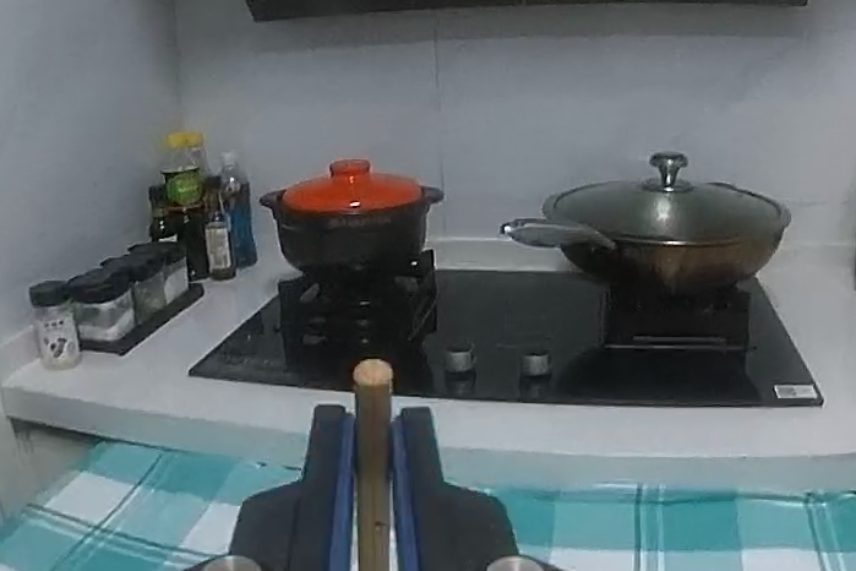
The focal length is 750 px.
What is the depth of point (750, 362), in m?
0.798
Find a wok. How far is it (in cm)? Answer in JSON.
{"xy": [669, 233], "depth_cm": 79.2}
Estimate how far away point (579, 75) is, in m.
1.145
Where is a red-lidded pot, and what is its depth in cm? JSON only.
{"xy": [355, 216], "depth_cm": 94.3}
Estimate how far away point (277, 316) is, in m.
1.059
